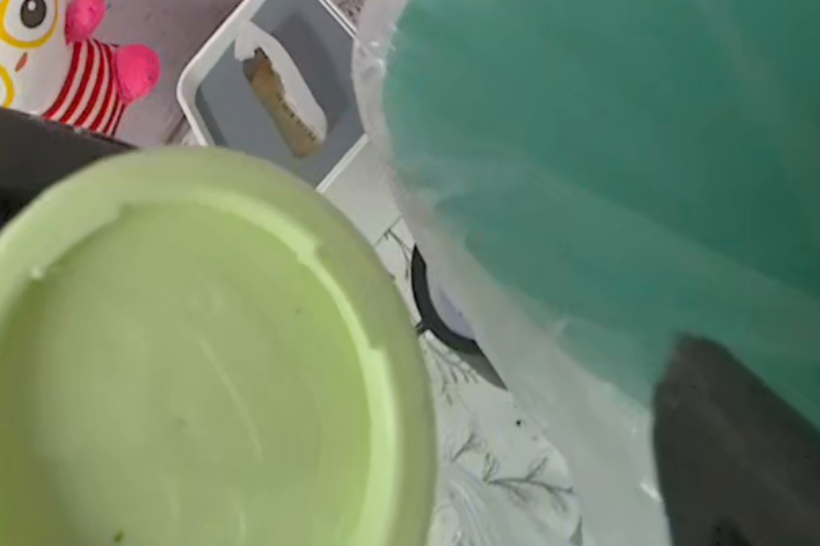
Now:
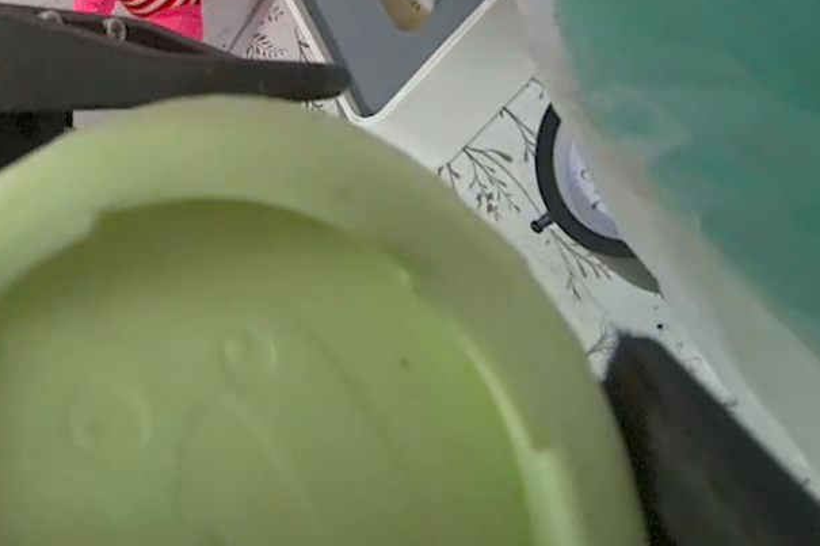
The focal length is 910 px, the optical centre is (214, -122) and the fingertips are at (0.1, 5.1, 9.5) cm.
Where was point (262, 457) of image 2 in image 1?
[209, 366]
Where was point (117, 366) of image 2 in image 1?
[121, 310]
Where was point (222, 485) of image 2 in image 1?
[185, 385]
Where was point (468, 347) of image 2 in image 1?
[334, 292]
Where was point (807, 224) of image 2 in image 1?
[572, 265]
